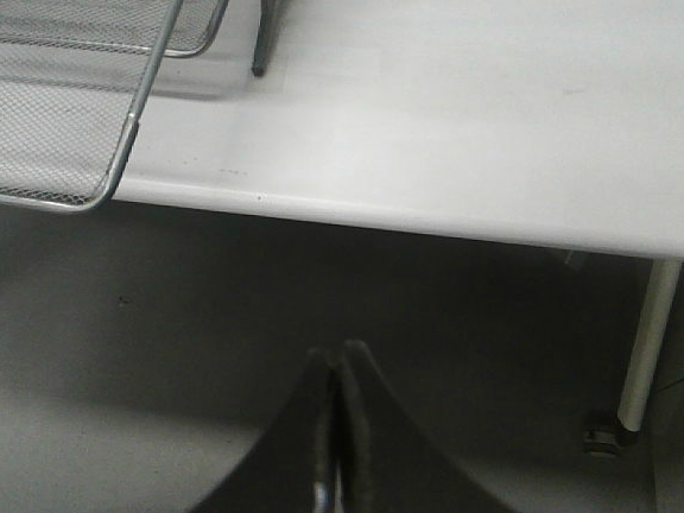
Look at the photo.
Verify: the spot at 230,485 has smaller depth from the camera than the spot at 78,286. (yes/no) Yes.
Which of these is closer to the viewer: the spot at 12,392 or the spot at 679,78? The spot at 679,78.
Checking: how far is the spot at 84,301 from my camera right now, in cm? 117.4 centimeters.
